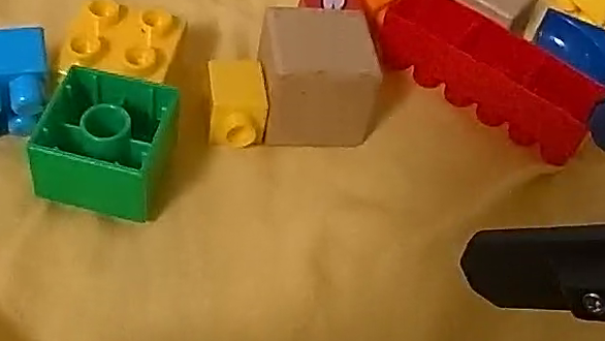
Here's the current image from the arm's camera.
1. Which side of the tan cube near (x=316, y=76), left or right in the camera view, faces away from the green brick near (x=103, y=142)?
[a] right
[b] left
a
2. To push the green brick near (x=103, y=142) away from the tan cube near (x=316, y=76), should I put my hand on the right or left side of the green brick near (x=103, y=142), as seen from the camera?
[a] left
[b] right
b
3. Plotting raw top-origin pixel (x, y) centers on a standard y-up chart, which point sits nearer the chart's bottom, the tan cube near (x=316, y=76) or the green brick near (x=103, y=142)?
[a] the green brick
[b] the tan cube
b
4. Suppose the image is cut in two down the middle and only the right piece is saved. Is the long red brick near (x=489, y=81) in the saved piece?
[a] yes
[b] no
a
